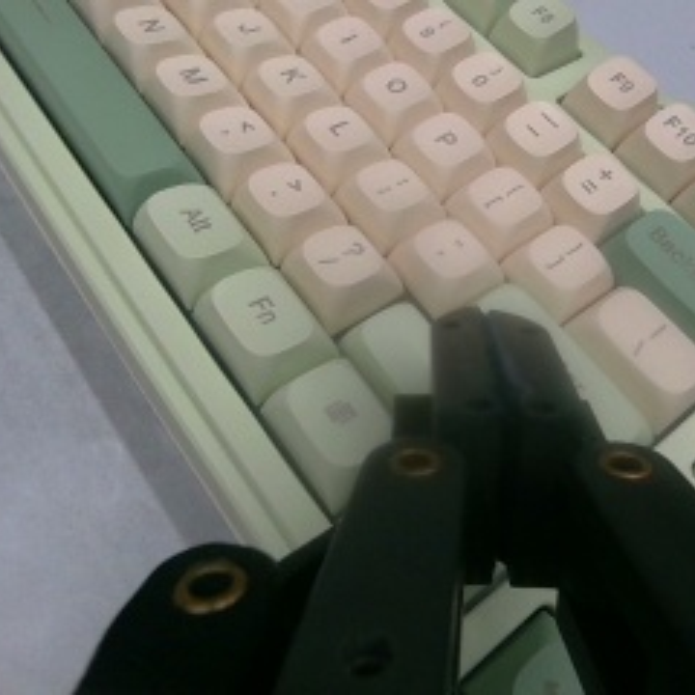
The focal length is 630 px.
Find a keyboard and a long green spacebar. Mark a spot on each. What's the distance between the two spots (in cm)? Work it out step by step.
Keyboard: pixel (311, 172), depth ~ 13.3 cm
Long green spacebar: pixel (131, 154), depth ~ 12.2 cm
Difference across the image ~ 3.3 cm
Depth difference = 13.3 - 12.2 = 1.1 cm
Total distance = sqrt(difference across the image**2 + depth difference**2) = sqrt(3.3**2 + 1.1**2) = 3.5 cm
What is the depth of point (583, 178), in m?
0.14
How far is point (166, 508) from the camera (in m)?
0.12
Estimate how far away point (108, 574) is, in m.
0.11
